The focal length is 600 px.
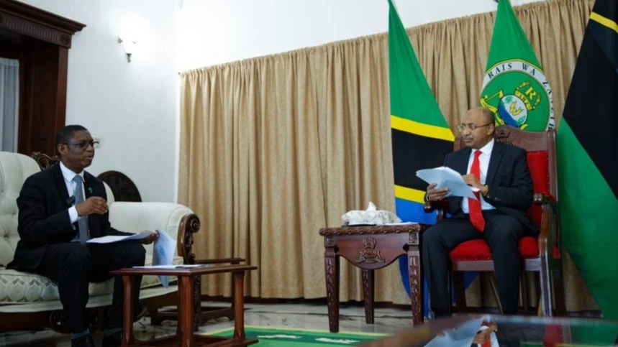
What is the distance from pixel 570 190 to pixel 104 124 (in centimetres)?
354

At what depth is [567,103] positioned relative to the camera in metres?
3.43

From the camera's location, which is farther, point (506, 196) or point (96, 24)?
point (96, 24)

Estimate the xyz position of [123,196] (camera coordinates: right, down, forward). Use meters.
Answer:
(-1.53, 0.19, 4.94)

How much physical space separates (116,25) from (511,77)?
10.8 feet

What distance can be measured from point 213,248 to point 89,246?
221cm

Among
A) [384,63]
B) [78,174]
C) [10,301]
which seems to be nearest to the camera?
[10,301]

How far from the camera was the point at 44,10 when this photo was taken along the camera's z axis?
172 inches

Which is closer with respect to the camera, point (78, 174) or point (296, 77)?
point (78, 174)

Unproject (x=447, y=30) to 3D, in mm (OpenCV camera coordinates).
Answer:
(997, -1028, 4309)

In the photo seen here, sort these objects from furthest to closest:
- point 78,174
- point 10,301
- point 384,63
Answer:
1. point 384,63
2. point 78,174
3. point 10,301

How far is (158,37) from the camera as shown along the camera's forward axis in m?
5.55

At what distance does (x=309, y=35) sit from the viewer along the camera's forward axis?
5004 mm

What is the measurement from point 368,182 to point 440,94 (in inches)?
32.8

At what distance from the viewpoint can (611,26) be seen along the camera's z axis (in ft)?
10.9

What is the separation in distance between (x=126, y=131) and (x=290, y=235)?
65.9 inches

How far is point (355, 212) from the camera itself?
3.37 meters

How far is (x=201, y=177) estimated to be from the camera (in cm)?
533

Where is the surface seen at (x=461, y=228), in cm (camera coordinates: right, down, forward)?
(78, 28, 305)

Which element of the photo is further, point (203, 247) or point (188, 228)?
point (203, 247)

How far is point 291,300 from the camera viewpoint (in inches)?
194

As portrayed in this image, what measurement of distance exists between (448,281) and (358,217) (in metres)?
0.60

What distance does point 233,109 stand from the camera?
17.3 ft
